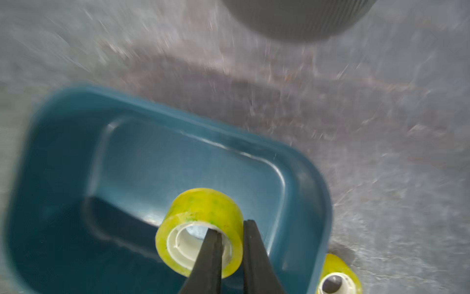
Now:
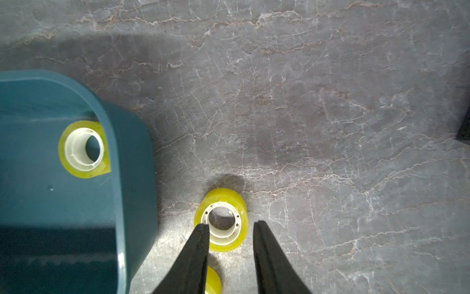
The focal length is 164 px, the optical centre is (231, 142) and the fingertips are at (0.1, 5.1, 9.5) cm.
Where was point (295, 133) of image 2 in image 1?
[413, 233]
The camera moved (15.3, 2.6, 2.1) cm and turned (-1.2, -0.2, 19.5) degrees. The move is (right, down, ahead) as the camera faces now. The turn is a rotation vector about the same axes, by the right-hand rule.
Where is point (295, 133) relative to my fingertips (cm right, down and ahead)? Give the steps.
Same point in image 1: (413, 233)
Lens distortion: small
Without the rotation = (413, 233) rotated by (1.2, 0.2, -19.5) degrees = (432, 163)
Disparity in x = 432 - 295 = 137 px
Pixels from centre = 432 - 231 = 201 px
Depth = (focal length × move right - pixels from centre × move ahead) / disparity = (164 × 15.3 - 201 × 2.1) / 137 = (2509.2 - 422.1) / 137 = 2087.1 / 137 = 15.2 cm
Right of the camera = (x - centre x) × depth / focal length = (295 - 231) × 15.2 / 164 = 5.9 cm
Down from the camera = (y - centre y) × depth / focal length = (133 - 142) × 15.2 / 164 = -0.8 cm
Offset = (right, down, depth) - fingertips = (5.9, -0.8, 15.2) - (0.1, 5.1, 9.5) = (5.8, -5.9, 5.7) cm
Between the fingers? no
